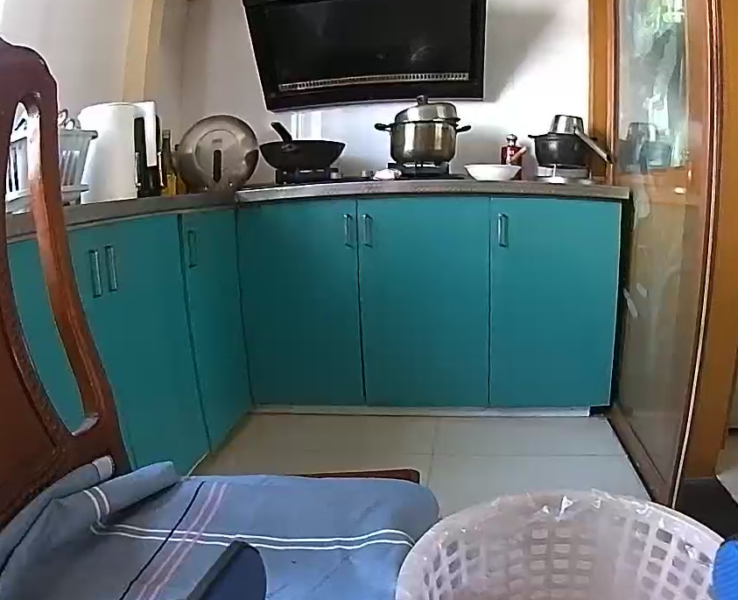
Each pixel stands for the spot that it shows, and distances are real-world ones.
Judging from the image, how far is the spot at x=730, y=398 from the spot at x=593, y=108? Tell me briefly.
I'd say 51.0 inches.
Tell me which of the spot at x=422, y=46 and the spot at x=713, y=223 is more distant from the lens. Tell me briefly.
the spot at x=422, y=46
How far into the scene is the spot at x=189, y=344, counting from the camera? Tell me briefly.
It's about 58.6 inches away.
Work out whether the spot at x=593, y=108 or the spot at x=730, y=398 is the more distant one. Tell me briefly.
The spot at x=593, y=108 sits farther back.
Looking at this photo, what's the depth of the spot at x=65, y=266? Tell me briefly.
Estimated at 23.8 inches.
